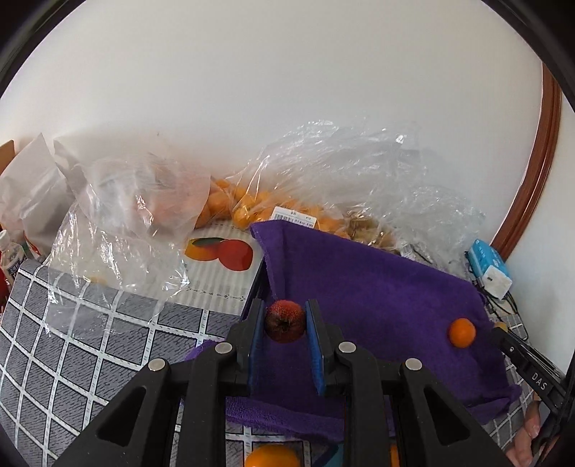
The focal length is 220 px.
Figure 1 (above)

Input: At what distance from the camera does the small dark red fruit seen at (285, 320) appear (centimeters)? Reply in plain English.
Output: Approximately 10.4 cm.
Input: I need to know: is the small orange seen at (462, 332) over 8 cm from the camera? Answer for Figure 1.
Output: Yes.
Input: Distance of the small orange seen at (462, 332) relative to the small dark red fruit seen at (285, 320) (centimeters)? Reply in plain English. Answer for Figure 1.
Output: Looks like 24.0 cm.
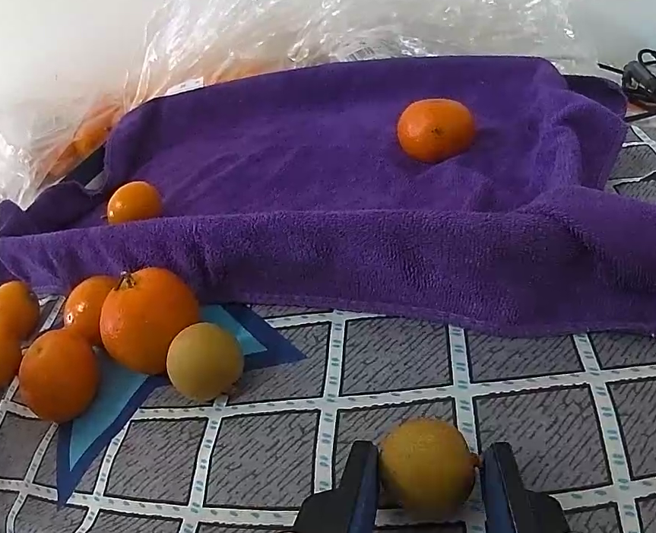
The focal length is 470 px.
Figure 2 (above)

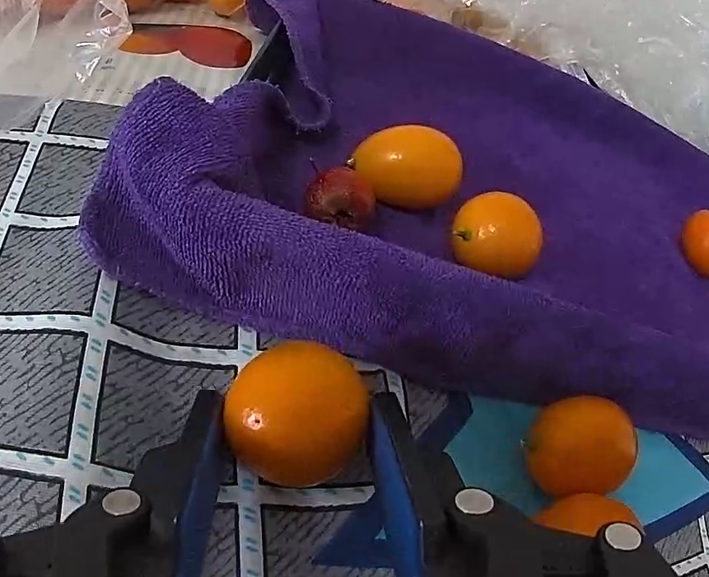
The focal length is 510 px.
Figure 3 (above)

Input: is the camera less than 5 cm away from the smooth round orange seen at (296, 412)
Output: No.
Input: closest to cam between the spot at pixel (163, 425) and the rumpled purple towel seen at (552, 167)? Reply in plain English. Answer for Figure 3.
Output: The nearer one is the spot at pixel (163, 425).
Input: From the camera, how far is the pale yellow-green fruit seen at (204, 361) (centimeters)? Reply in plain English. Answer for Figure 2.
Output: The camera is 15.3 cm from the pale yellow-green fruit seen at (204, 361).
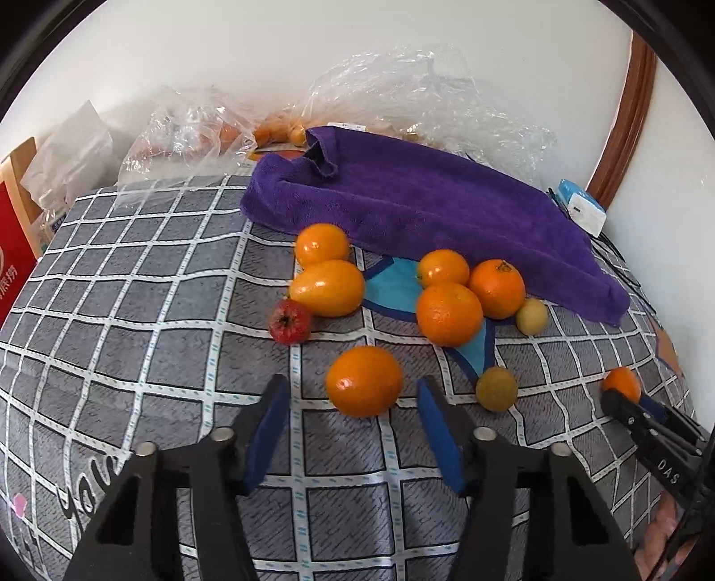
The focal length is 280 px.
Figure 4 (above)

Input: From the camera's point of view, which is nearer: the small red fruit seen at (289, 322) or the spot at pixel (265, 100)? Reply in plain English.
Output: The small red fruit seen at (289, 322) is closer.
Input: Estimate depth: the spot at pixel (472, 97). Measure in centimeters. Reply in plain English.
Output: 32.9 cm, roughly.
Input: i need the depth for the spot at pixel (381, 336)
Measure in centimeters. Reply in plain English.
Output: Depth: 15.1 cm.
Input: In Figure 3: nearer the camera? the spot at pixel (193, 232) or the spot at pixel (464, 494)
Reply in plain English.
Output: The spot at pixel (464, 494) is nearer.
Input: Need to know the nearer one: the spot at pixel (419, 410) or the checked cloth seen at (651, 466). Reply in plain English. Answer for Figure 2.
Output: The checked cloth seen at (651, 466) is nearer.
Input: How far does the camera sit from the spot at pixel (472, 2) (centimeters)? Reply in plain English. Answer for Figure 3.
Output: Depth: 31.7 cm.
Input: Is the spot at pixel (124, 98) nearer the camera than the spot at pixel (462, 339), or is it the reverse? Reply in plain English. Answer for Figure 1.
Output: The spot at pixel (462, 339), I think.
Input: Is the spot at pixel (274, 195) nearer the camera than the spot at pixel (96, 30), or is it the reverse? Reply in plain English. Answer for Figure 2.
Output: The spot at pixel (274, 195) is closer to the camera.
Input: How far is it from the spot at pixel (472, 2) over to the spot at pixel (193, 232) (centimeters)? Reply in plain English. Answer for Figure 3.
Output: Around 30.3 cm.
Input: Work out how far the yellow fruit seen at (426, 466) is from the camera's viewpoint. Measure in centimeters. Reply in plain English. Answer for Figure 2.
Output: Around 9.8 cm.
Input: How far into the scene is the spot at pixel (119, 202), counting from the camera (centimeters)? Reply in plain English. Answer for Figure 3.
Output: Roughly 12.7 cm from the viewpoint.
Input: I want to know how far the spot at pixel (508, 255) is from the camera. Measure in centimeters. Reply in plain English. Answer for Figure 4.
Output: Around 18.5 cm.
